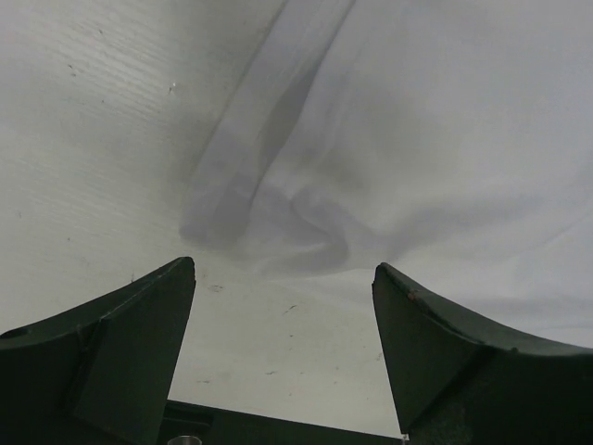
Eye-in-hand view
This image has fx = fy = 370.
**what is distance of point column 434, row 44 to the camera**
It's roughly 6.0 in from the lens.

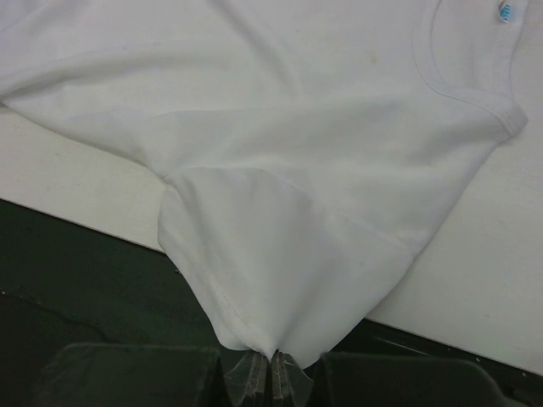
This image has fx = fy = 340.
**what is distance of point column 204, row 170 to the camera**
It's roughly 8.7 in from the lens.

